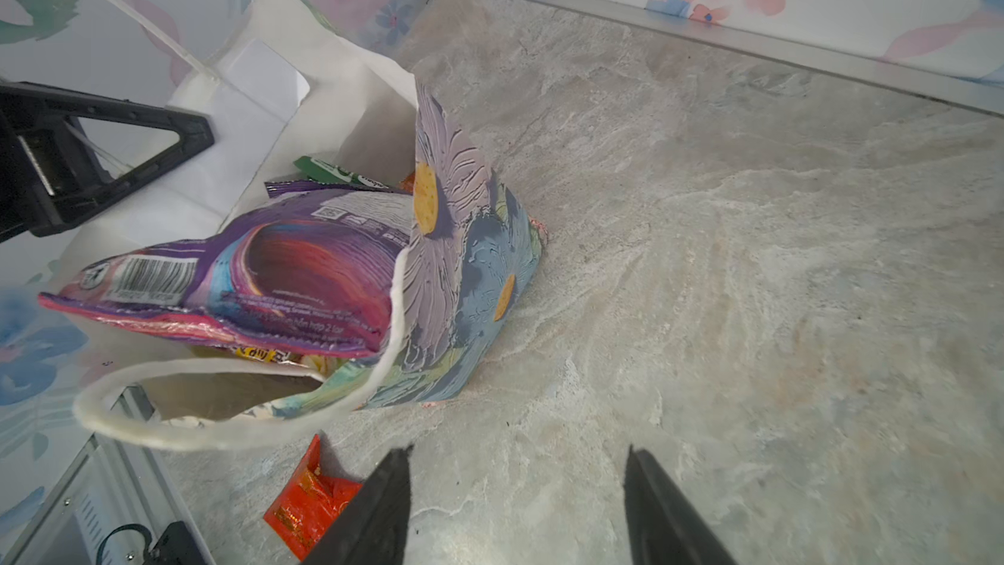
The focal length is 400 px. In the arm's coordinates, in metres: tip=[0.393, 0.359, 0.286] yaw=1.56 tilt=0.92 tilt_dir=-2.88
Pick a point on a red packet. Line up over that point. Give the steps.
Red packet: at (316, 497)
Spot straight below the gripper: (622, 440)
Gap right in the picture: about -0.287 m
Gap up in the picture: about -0.047 m
Picture right, in the arm's axes = (cos(yaw), sin(yaw)) = (cos(1.56), sin(1.56)) = (0.011, 1.000)
Picture up, in the arm's axes = (-sin(yaw), cos(yaw)) = (-1.000, 0.011)
Move = gap right * picture right + gap up * picture up = -0.287 * (0.011, 1.000) + (-0.047) * (-1.000, 0.011) = (0.044, -0.288) m
Goal = tip + move = (0.393, 0.359) + (0.044, -0.288) = (0.437, 0.071) m
Distance to move = sqrt(0.044^2 + (-0.288)^2) = 0.291 m
Lined up already (within 0.02 m)? 0.291 >= 0.02, so no
